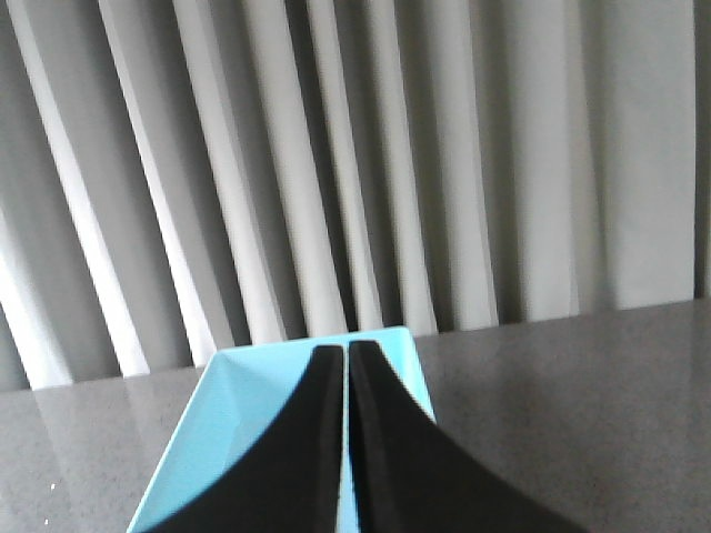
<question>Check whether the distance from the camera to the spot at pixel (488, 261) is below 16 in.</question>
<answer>No.</answer>
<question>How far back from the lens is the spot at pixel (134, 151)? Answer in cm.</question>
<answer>Its depth is about 77.0 cm.</answer>
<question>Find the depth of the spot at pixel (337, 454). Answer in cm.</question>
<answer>The spot at pixel (337, 454) sits about 8.3 cm away.</answer>
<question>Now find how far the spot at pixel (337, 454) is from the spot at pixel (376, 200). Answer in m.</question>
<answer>About 0.698 m, straight-line.</answer>
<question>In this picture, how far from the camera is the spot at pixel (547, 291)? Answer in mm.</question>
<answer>Maybe 808 mm.</answer>
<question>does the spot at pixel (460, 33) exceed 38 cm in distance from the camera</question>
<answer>Yes.</answer>
